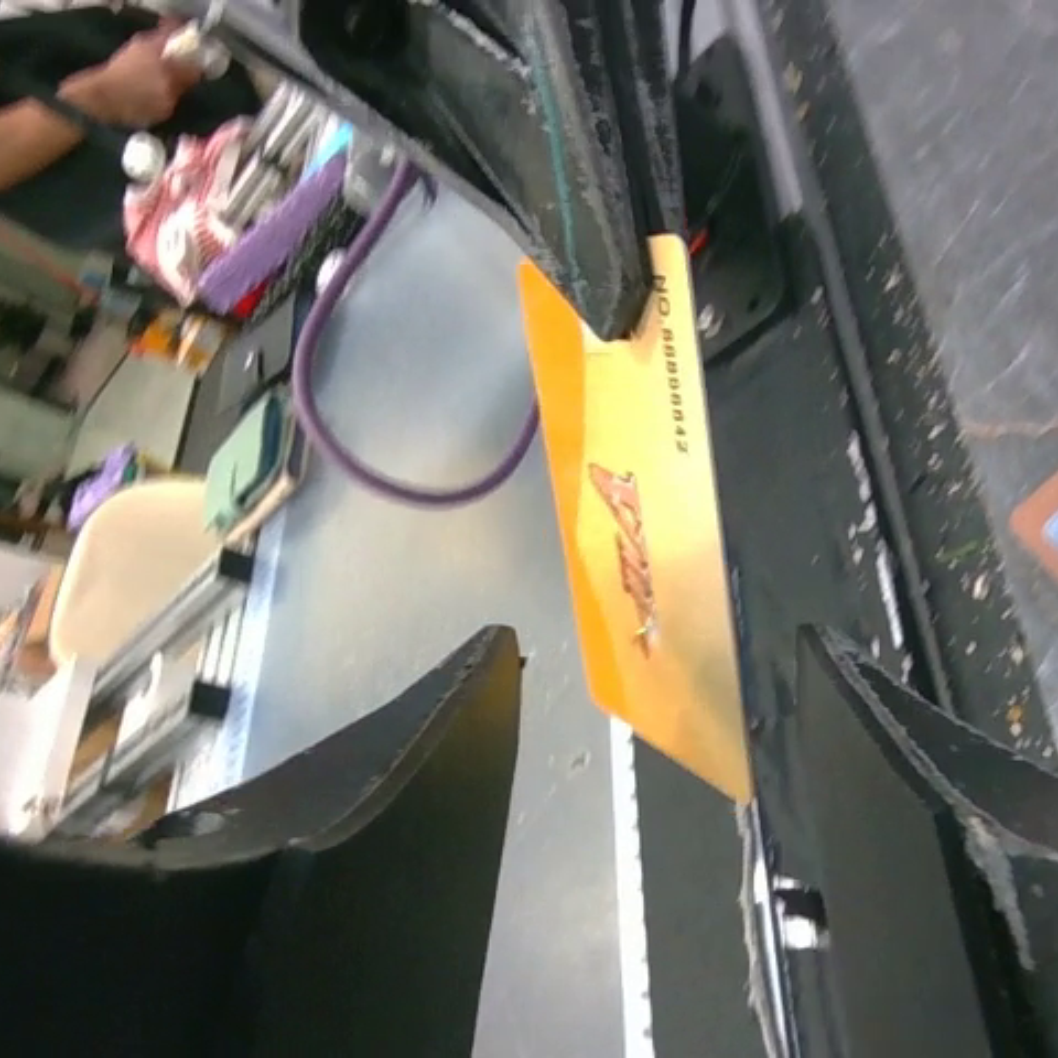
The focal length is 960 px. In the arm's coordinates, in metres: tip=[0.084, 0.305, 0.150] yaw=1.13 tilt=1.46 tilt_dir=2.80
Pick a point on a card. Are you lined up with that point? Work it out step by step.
Card: at (651, 552)
Spot straight below the gripper: (662, 644)
Offset right in the picture ≈ 0.006 m
Offset up in the picture ≈ 0.012 m
Picture right, in the arm's axes = (cos(yaw), sin(yaw)) = (cos(1.13), sin(1.13)) = (0.427, 0.904)
Picture up, in the arm's axes = (-sin(yaw), cos(yaw)) = (-0.904, 0.427)
Move = offset right · picture right + offset up · picture up = 0.006 · (0.427, 0.904) + 0.012 · (-0.904, 0.427) = (-0.008, 0.011) m
New position = tip + move = (0.084, 0.305) + (-0.008, 0.011) = (0.076, 0.316) m
Length of the move = √((-0.008)² + 0.011²) = 0.014 m
Lined up (within 0.02 m)? 0.014 < 0.02, so yes
